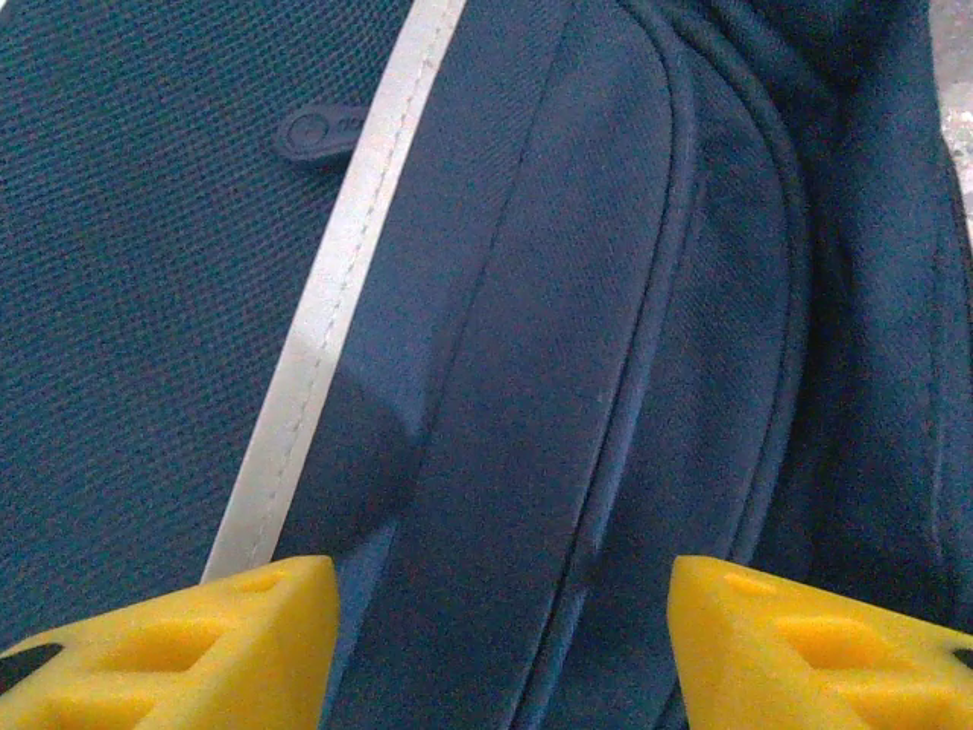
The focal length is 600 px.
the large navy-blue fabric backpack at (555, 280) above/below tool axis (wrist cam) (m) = up: 0.039
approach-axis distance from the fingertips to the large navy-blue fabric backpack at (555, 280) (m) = 0.035
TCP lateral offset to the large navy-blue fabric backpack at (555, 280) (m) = right: 0.009
